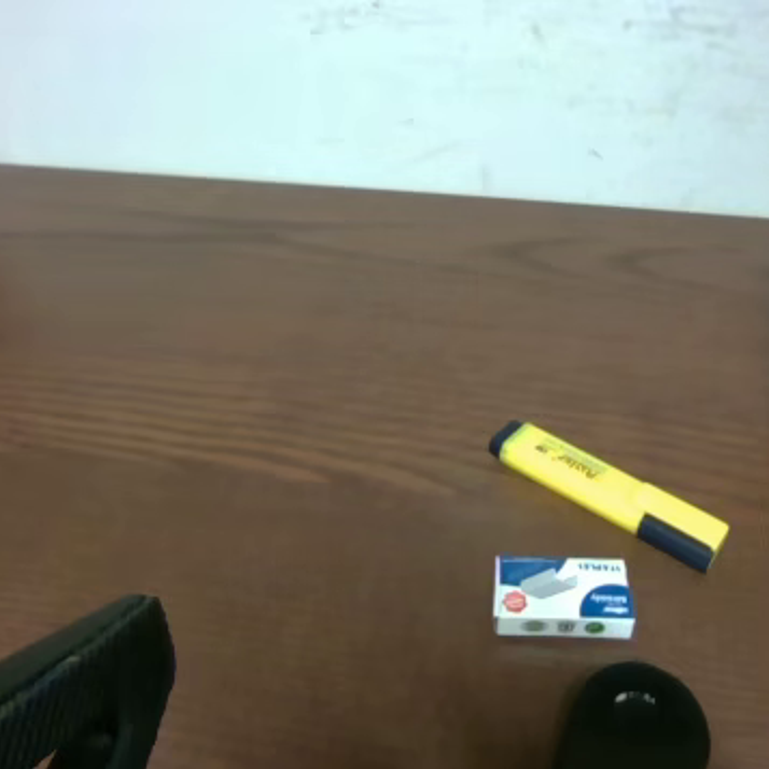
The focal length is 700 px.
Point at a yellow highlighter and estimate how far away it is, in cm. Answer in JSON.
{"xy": [647, 513], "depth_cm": 30.6}
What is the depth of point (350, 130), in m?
0.59
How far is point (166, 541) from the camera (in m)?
0.30
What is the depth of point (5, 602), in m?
0.28
